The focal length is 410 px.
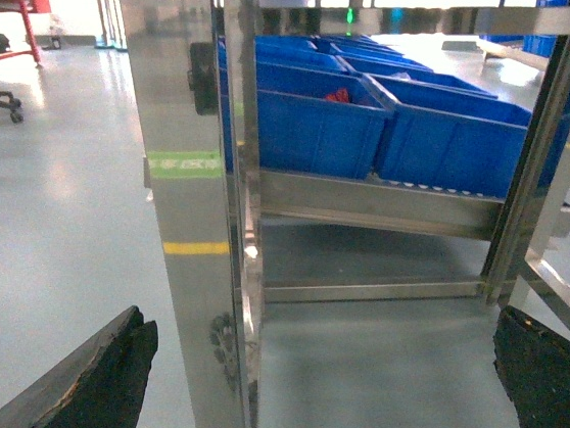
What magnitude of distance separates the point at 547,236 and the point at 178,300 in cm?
82.4

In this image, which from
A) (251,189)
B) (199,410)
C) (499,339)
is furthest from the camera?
(251,189)

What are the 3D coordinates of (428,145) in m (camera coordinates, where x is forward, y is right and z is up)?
(0.911, 0.315, 0.151)

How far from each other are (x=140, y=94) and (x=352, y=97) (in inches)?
39.47

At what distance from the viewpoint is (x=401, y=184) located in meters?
0.936

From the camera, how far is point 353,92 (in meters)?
1.130

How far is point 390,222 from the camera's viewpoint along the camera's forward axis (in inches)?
36.77

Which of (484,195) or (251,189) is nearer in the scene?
(251,189)

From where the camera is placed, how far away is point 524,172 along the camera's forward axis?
2.722 feet

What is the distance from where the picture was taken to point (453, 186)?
97.0cm

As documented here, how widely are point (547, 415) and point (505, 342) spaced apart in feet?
0.056

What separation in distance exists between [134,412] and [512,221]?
0.941 meters

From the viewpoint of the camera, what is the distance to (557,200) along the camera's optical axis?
0.785 meters

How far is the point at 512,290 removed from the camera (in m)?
0.888

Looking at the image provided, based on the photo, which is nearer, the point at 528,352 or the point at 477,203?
the point at 528,352

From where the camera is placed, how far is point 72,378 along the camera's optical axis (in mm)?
70

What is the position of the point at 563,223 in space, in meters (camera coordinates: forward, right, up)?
(0.941, 0.642, -0.021)
